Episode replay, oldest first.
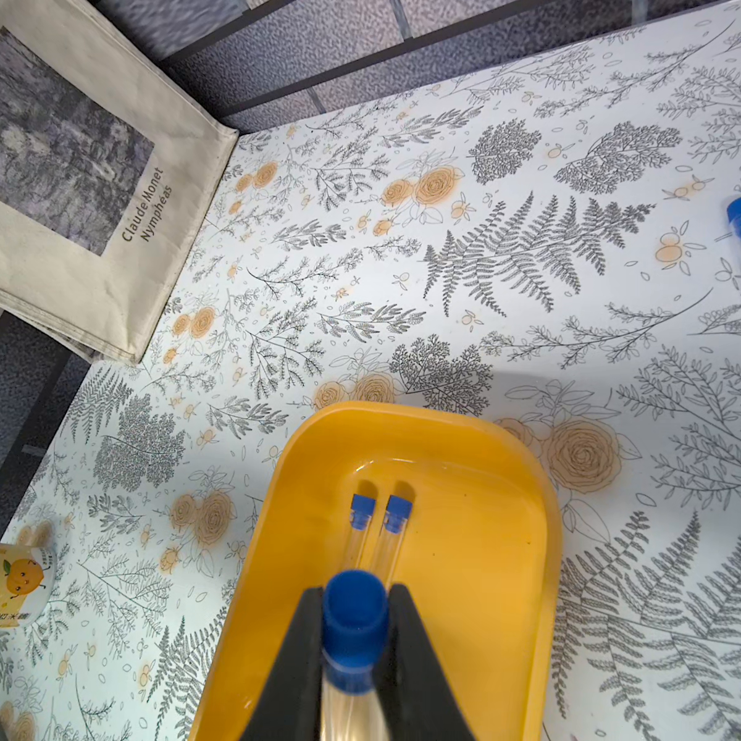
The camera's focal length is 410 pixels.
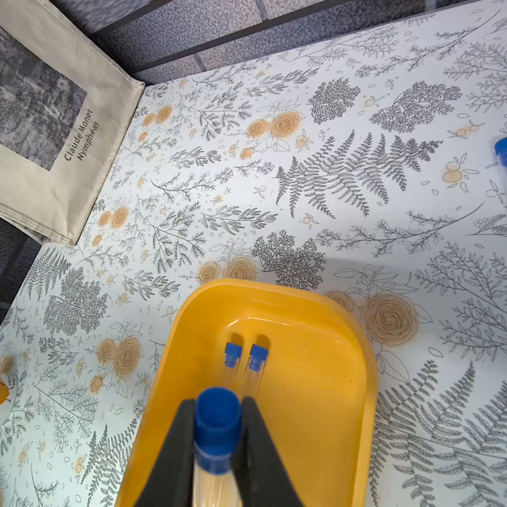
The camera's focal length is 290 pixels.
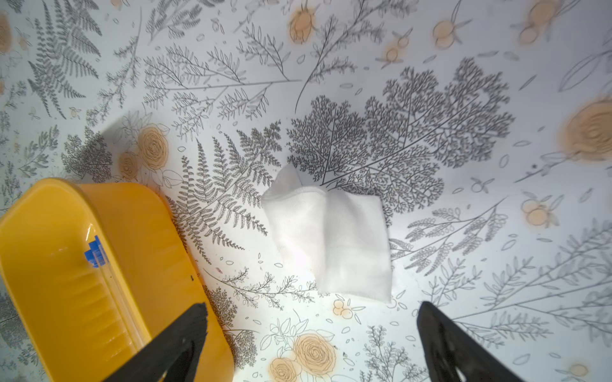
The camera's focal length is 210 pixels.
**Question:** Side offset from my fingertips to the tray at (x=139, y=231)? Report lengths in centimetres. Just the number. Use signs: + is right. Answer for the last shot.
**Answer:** -13.7

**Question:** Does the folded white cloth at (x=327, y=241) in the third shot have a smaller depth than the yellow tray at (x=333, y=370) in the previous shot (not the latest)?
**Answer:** yes

